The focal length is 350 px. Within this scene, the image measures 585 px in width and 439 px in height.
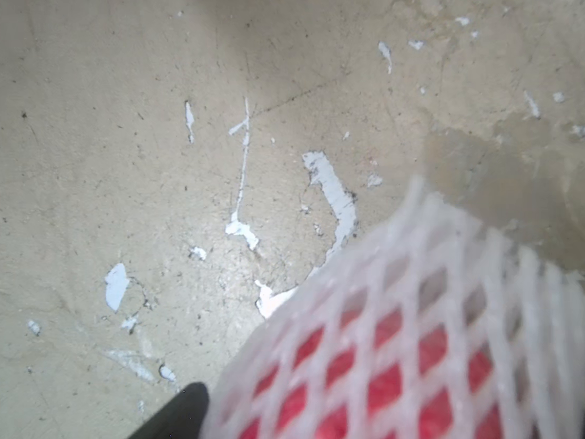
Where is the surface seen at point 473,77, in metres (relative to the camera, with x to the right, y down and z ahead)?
(0.069, -0.051, 0.122)

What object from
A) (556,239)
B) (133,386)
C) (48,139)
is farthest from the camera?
(48,139)

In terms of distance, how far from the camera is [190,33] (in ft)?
0.56

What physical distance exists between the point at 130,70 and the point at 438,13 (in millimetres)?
141

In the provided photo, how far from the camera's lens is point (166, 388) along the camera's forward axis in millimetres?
156

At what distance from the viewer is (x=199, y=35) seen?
170 millimetres

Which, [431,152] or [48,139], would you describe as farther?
[48,139]

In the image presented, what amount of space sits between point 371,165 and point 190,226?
79 mm

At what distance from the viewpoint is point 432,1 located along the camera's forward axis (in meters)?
0.13

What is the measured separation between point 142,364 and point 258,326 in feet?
0.17

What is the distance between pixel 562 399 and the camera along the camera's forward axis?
75 millimetres

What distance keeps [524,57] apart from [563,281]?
78 mm

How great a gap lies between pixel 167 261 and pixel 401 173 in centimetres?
10.2

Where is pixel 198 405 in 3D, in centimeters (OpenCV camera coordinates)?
(-2.3, 4.4, 10.1)

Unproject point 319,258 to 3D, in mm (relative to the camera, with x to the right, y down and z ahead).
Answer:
(11, 14, 138)

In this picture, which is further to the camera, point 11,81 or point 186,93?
point 11,81

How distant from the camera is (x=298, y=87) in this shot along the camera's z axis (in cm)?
14.9

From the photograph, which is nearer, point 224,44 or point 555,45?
point 555,45

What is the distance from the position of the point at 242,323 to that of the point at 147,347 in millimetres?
42

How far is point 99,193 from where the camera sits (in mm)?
179

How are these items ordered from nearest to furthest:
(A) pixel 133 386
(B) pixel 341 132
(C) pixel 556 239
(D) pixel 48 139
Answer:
(C) pixel 556 239
(B) pixel 341 132
(A) pixel 133 386
(D) pixel 48 139

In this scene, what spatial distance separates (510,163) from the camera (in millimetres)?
114

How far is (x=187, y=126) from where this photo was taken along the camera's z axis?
166 millimetres
